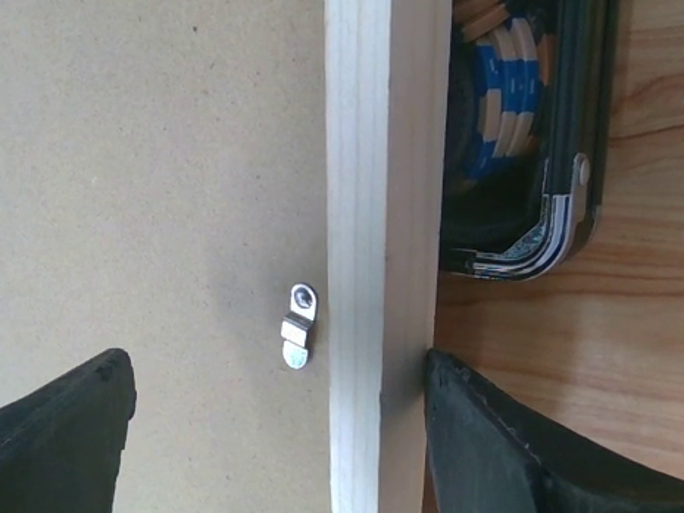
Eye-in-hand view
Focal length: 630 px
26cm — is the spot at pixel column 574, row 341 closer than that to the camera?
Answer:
Yes.
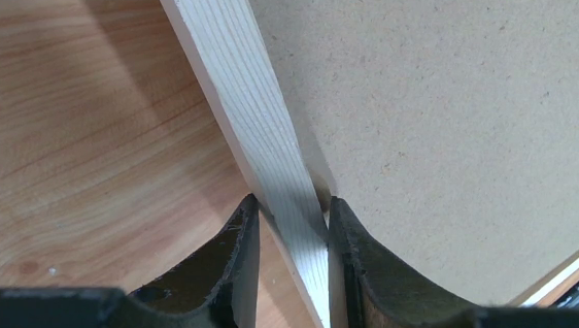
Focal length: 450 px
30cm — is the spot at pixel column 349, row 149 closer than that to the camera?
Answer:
Yes.
